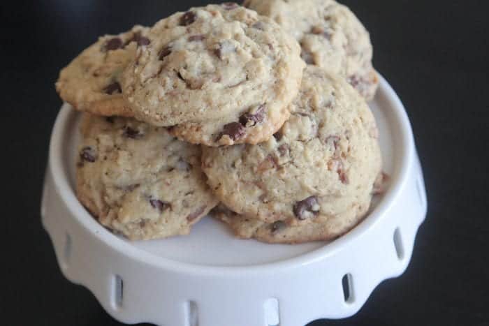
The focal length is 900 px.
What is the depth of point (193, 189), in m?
0.397
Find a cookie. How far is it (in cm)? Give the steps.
Pixel: (215, 75)
Edge pixels: (121, 81), (302, 70)
Apparent size = sqrt((302 - 121)^2 + (81 - 70)^2) = 181 px
Actual size ≈ 7.5 cm
Distance = focal length * actual size / apparent size = 900 * 7.5 / 181 = 37.3 cm
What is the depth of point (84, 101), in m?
0.397
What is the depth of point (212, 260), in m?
0.392
